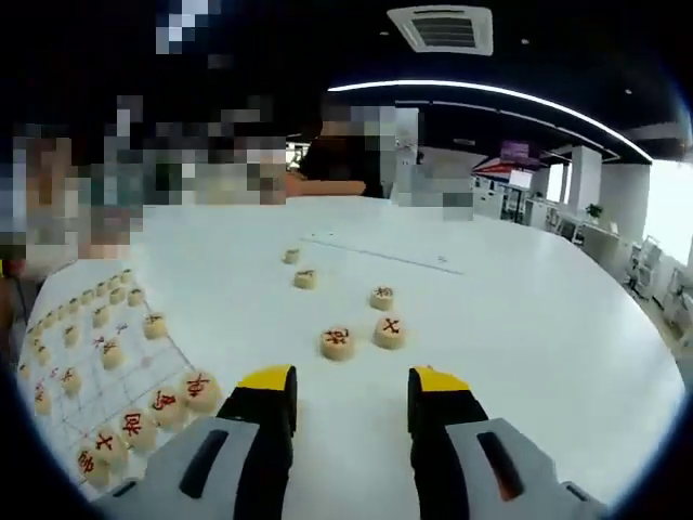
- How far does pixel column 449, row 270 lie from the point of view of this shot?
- That's 29.5 cm.
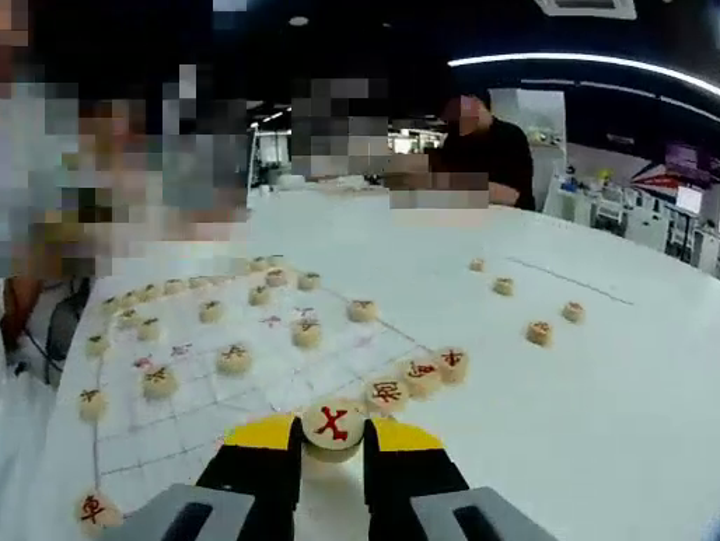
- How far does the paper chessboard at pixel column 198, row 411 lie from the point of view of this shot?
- That's 14.8 cm.
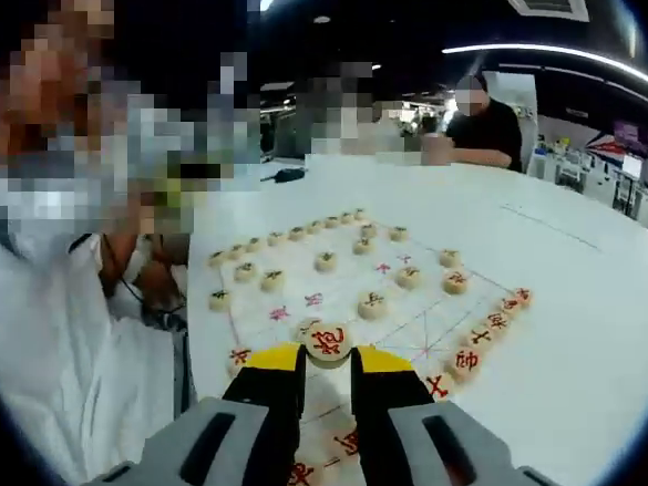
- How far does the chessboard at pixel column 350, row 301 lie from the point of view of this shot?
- That's 21.2 cm.
